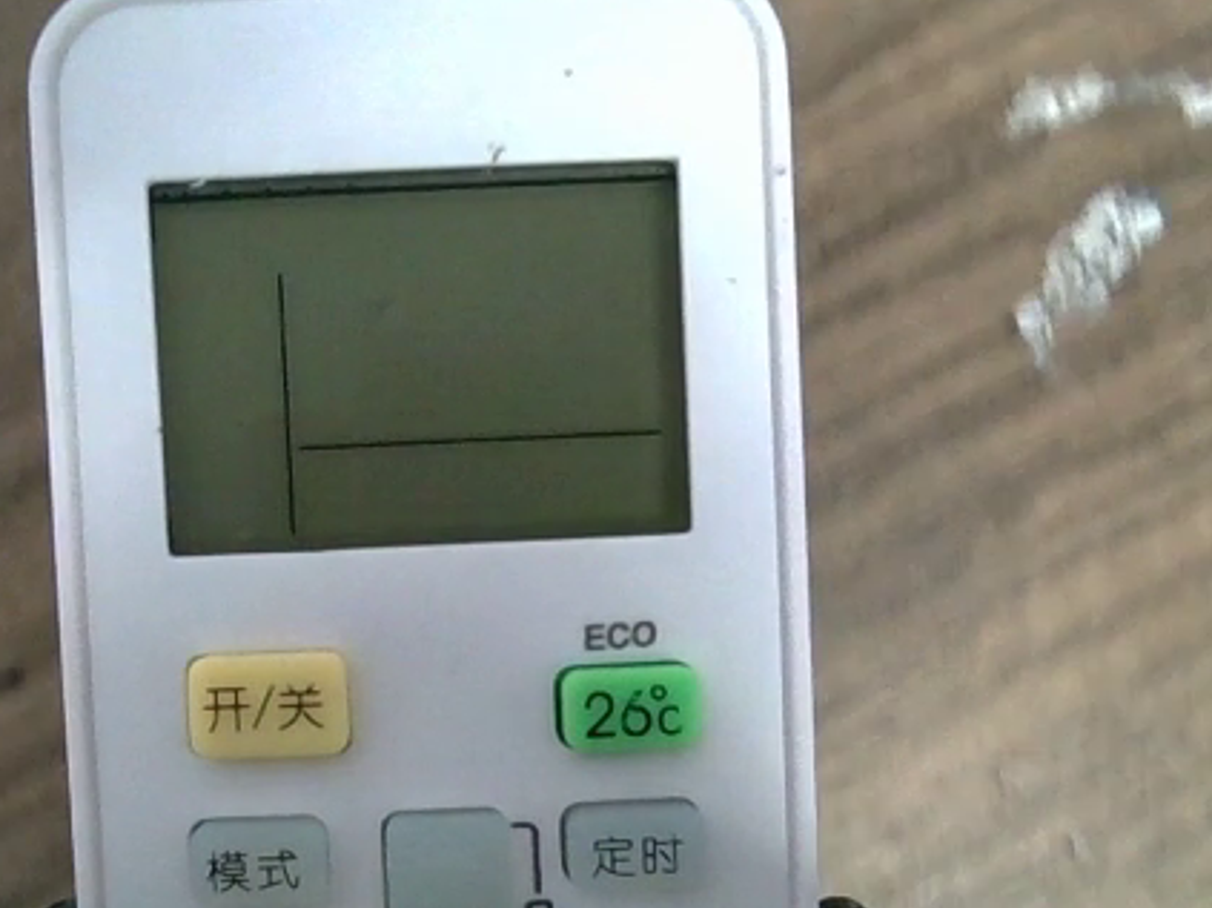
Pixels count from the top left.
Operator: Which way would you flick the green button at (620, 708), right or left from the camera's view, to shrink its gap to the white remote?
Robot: left
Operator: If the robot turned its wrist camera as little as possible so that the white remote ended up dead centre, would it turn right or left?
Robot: left
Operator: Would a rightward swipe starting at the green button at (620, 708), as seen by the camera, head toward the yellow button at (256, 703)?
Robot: no
